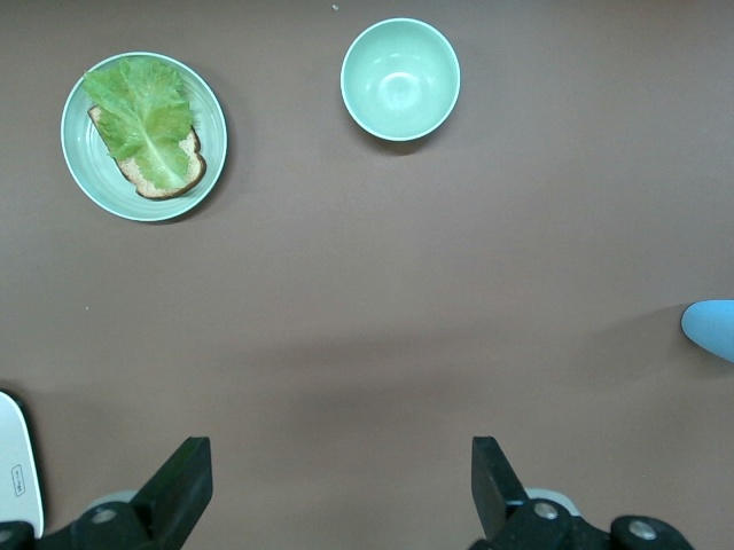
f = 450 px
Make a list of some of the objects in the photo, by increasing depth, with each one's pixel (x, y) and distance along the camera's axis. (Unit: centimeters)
- green lettuce leaf: [146, 114], 51.7 cm
- green bowl: [400, 77], 53.8 cm
- bread slice: [190, 146], 54.1 cm
- green bowl: [88, 160], 54.5 cm

